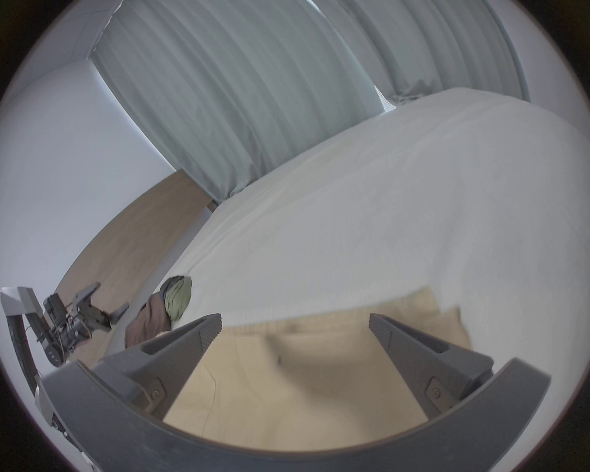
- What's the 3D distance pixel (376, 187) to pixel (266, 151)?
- approx. 37.7 inches
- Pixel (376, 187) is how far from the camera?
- approx. 10.2 inches
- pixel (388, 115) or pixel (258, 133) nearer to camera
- pixel (388, 115)
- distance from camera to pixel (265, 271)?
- approx. 11.0 inches
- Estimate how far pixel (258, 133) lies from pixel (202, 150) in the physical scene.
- approx. 18.9 inches
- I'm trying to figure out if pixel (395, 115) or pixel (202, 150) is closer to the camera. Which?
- pixel (395, 115)
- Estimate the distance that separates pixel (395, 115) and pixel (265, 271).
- approx. 33.0 inches
